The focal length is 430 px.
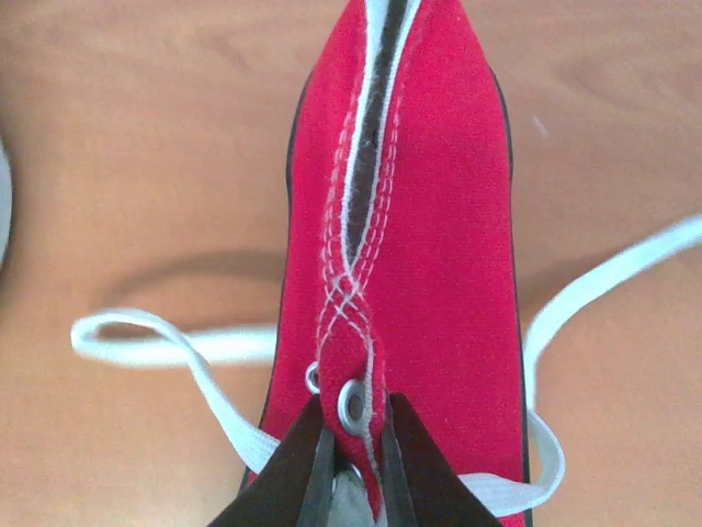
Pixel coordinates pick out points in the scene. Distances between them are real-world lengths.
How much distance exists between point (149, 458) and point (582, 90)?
22.1cm

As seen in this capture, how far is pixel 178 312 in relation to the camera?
0.519 feet

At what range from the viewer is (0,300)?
0.510 ft

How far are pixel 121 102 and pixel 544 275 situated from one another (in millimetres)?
178

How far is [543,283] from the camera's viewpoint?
16.6 cm

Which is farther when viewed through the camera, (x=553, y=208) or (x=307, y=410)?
(x=553, y=208)

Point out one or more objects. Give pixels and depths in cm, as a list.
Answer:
- red shoe (406, 243): 9.5 cm

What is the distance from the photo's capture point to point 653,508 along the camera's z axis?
159 millimetres

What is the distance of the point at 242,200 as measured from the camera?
0.539 feet

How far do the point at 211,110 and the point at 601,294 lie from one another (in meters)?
0.169

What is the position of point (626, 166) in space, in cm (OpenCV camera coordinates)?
(11.2, -3.9, 17.3)

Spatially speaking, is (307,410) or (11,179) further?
(11,179)

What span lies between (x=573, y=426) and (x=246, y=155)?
16.2 cm

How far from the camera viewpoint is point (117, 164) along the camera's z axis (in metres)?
0.163

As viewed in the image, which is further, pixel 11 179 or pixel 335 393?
pixel 11 179

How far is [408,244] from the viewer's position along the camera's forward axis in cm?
9.5

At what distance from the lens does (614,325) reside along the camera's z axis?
16.6 centimetres

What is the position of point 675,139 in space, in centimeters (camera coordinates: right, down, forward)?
(13.4, -5.1, 17.6)
